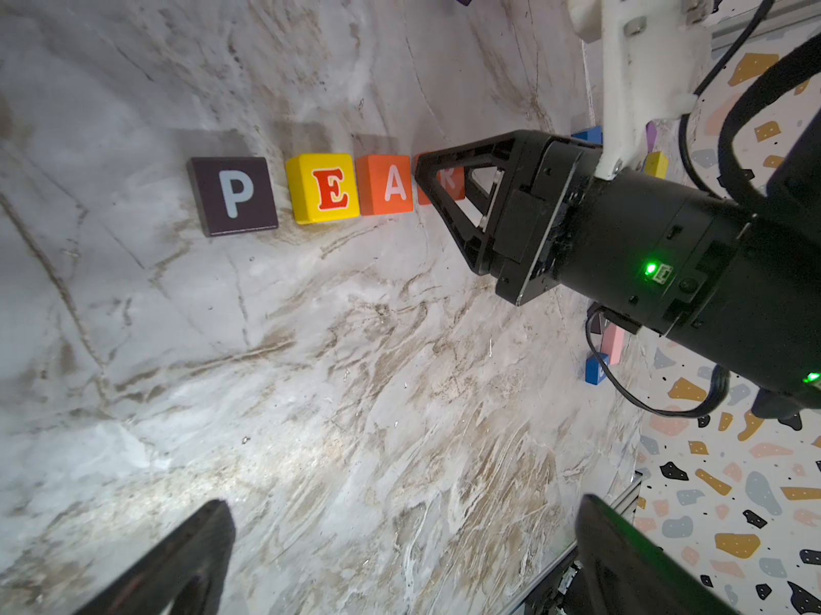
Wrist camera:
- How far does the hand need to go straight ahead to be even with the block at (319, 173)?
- 4.5in in the pointing direction.
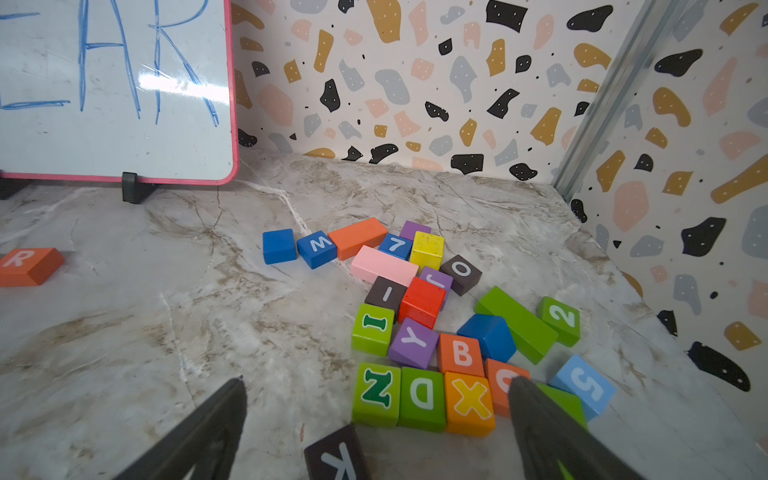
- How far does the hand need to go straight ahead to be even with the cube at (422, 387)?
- 2.2in in the pointing direction.
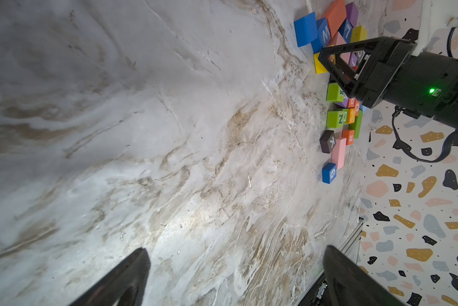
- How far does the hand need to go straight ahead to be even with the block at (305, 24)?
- 8.1in in the pointing direction.
